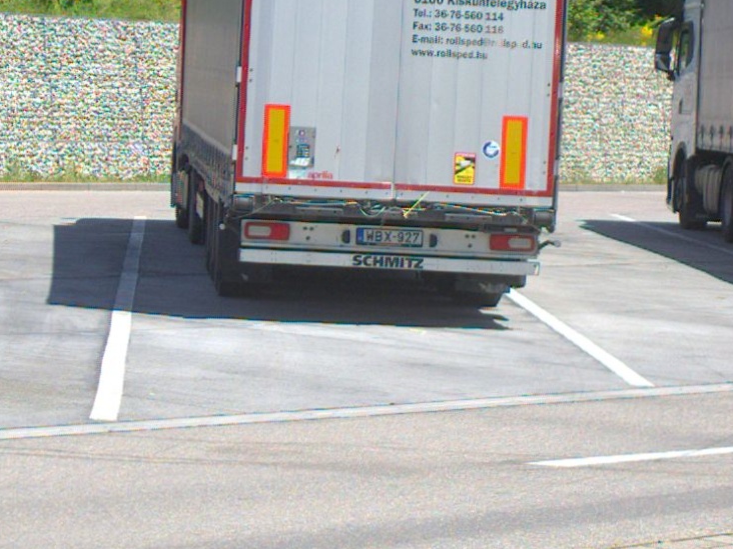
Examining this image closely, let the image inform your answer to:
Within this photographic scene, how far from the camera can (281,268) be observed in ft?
95.4

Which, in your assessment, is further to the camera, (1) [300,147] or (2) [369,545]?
(1) [300,147]

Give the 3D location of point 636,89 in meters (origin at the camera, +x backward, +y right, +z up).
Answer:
(-65.07, 5.08, 3.48)

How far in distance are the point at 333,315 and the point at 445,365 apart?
13.1 feet

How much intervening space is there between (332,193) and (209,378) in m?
5.04

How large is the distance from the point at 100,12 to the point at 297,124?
30.8 meters

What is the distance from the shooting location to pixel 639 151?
64769mm

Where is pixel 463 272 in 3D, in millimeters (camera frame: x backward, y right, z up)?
(-29792, 831, 14)

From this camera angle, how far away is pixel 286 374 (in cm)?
2227

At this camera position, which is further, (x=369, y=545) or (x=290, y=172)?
(x=290, y=172)

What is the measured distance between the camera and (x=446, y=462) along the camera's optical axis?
16669 mm

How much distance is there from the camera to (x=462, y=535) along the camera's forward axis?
13.3 m

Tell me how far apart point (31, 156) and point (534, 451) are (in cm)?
3667

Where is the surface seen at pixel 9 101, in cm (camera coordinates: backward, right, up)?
(-5323, -556, 268)

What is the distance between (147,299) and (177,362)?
5672 millimetres

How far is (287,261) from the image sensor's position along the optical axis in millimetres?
29069

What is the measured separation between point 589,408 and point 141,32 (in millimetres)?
35674

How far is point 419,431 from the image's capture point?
18.7 meters

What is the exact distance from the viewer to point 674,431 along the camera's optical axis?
1880 cm

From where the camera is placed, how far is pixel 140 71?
182 feet
